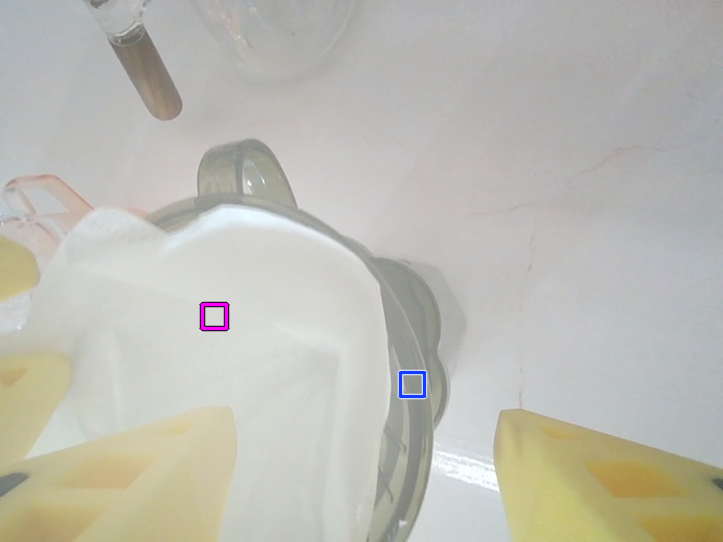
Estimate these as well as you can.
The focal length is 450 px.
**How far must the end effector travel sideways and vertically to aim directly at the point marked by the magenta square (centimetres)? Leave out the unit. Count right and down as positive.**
[-4.4, -0.2]

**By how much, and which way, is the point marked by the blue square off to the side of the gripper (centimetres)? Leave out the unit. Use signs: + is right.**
+1.0

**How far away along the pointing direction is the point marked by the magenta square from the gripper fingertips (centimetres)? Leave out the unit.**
4.0

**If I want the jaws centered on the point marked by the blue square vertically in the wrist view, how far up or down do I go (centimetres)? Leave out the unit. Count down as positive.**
-0.8

